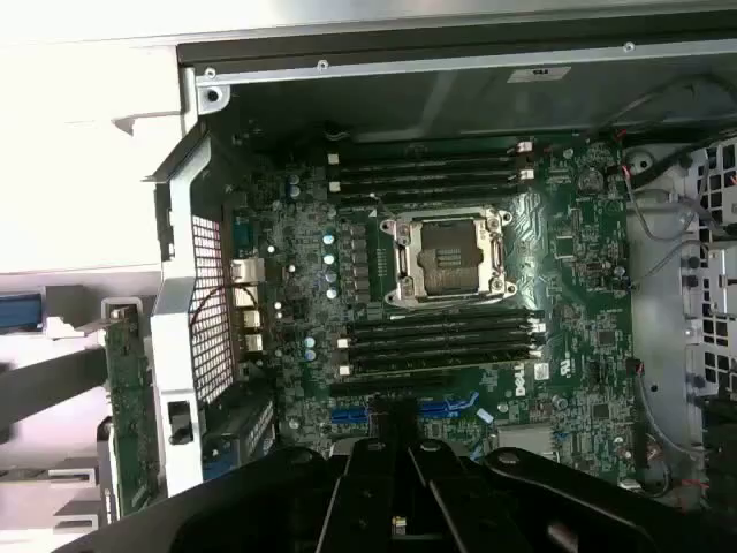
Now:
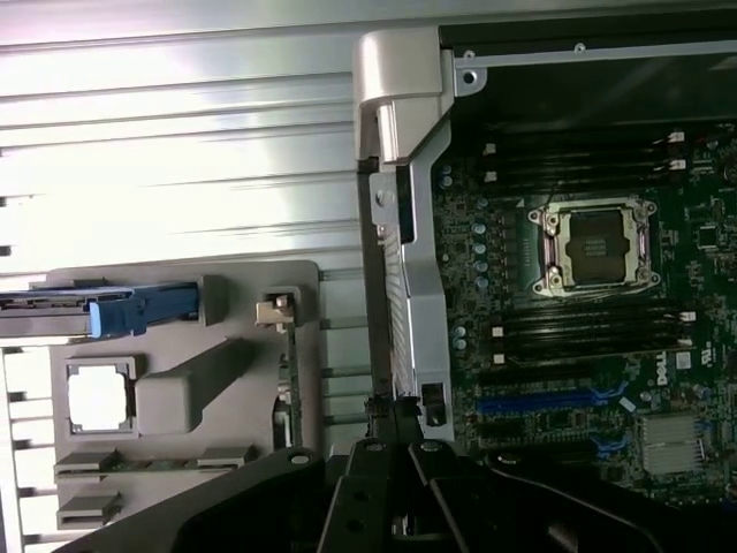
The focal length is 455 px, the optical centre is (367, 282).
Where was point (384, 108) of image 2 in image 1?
[134, 126]
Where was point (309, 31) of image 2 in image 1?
hidden
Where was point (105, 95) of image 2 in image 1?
out of view
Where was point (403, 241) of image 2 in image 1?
[164, 259]
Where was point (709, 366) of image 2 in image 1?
[568, 377]
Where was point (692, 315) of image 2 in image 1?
[542, 326]
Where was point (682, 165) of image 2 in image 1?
[530, 174]
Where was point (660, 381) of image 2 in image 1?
[518, 392]
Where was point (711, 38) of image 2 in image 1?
[459, 55]
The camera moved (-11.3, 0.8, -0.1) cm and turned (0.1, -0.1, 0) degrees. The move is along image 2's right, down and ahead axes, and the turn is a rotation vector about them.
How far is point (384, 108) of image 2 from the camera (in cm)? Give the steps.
Match in image 1: (134, 126)
Lens distortion: small
Without the rotation = (134, 126) rotated by (-0.1, 0.1, 0) degrees = (135, 127)
Shift in x = 135 - 384 = -249 px
Pixels from centre = 135 - 367 = -232 px
Depth = (focal length × move right - pixels from centre × move ahead) / shift = (455 × (-11.3) - (-232) × (-0.1)) / (-249) = (-5141.5 - 23.2) / (-249) = -5164.7 / (-249) = 20.7 cm
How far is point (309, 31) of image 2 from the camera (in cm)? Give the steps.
Match in image 1: hidden, so can't triangulate
Depth ≈ 35.8 cm
